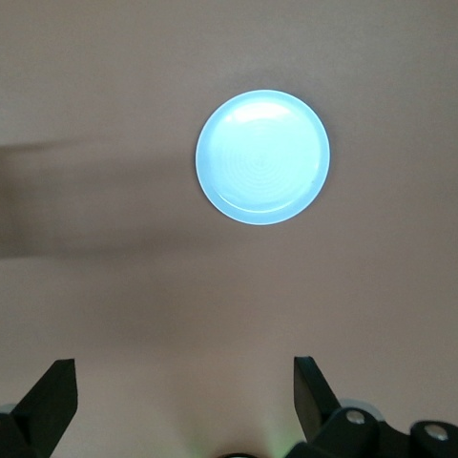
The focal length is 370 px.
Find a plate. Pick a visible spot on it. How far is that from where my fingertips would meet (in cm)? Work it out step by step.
Where the fingertips would meet: pixel (185, 364), depth ≈ 16.4 cm
Plate: pixel (262, 147), depth ≈ 52.3 cm
Ahead = object depth − fingertip depth = 52.3 − 16.4 = 35.9 cm
Right of the fingertips ≈ 8.7 cm
Down from the fingertips ≈ -17.7 cm
Total distance = √(ahead² + right² + down²) = √(35.9² + 8.7² + (-17.7)²) = 41.0 cm
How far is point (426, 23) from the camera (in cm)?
47.5
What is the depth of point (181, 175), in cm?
54.0
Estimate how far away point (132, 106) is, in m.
0.513
